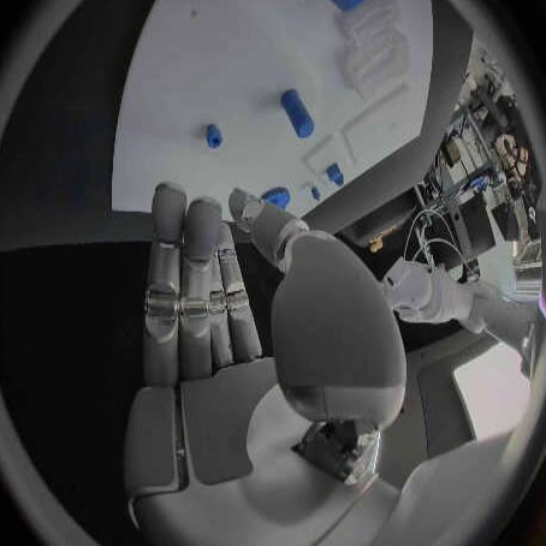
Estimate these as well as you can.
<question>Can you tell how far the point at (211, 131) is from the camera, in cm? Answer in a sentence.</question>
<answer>In camera coordinates, the point at (211, 131) has a depth of 11.4 cm.</answer>
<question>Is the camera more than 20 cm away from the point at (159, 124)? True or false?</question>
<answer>false</answer>
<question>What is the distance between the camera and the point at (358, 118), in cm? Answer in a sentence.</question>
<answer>The point at (358, 118) has a depth from the camera of 16.3 cm.</answer>
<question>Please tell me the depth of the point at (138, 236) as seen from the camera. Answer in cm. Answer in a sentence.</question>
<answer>The point at (138, 236) lies at roughly 21.4 cm from the camera.</answer>
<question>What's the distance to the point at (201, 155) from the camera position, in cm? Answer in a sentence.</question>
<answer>As far as I can tell, the point at (201, 155) is 14.5 cm from the camera.</answer>
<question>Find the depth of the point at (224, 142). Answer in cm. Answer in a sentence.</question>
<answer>The point at (224, 142) appears at a camera distance of 14.2 cm.</answer>
